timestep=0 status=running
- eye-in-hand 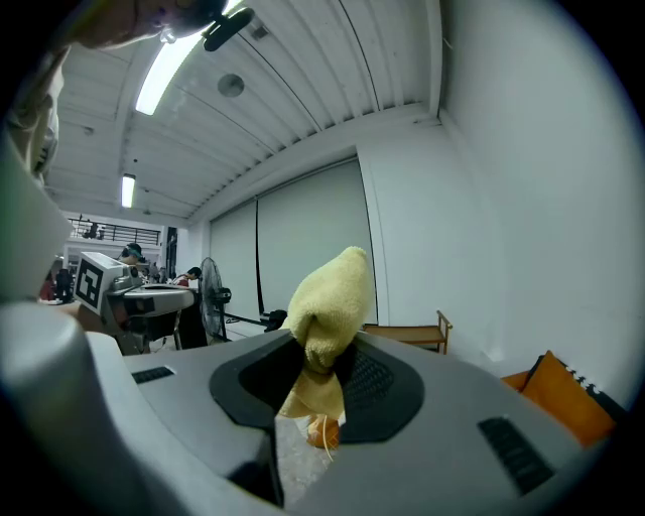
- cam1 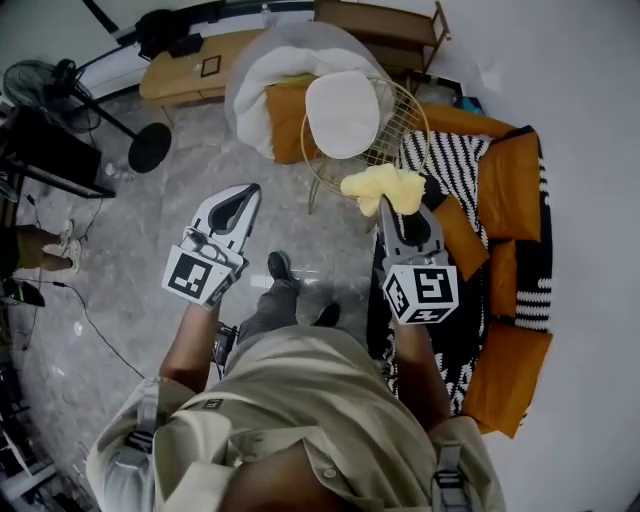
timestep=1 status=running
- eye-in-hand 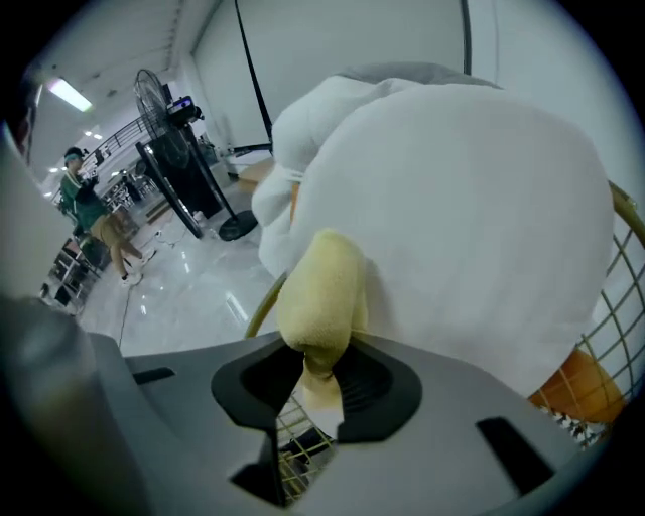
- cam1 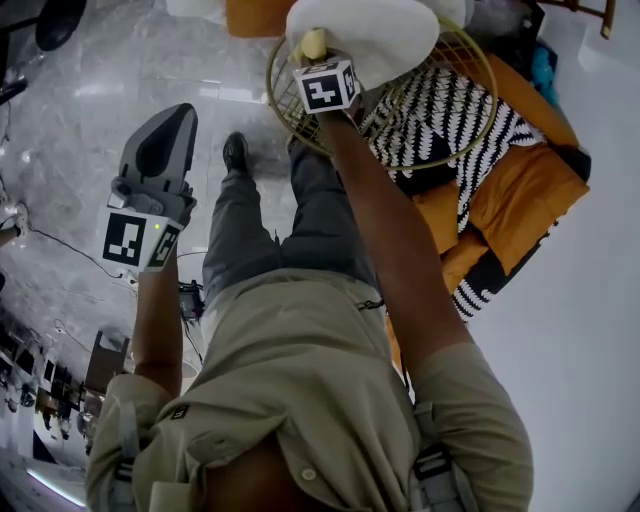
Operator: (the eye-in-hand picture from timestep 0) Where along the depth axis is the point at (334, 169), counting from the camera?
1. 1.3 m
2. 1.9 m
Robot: 2
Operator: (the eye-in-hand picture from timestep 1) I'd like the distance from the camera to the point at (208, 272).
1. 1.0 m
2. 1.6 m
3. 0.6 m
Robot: 1
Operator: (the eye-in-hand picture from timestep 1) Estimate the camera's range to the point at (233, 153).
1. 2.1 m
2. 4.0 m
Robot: 1
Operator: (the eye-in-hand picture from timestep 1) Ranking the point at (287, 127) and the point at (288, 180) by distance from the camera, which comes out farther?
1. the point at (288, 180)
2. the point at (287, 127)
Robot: 1
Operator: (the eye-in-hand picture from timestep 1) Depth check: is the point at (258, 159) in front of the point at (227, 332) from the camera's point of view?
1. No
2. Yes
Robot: 1
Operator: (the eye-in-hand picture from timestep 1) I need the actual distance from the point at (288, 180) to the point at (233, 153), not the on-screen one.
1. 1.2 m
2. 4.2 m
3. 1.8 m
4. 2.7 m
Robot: 4
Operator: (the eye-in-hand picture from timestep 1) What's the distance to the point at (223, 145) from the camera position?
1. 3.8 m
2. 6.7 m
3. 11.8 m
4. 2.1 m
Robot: 4
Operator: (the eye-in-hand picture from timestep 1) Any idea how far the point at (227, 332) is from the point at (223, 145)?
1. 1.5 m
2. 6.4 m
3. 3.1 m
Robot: 3
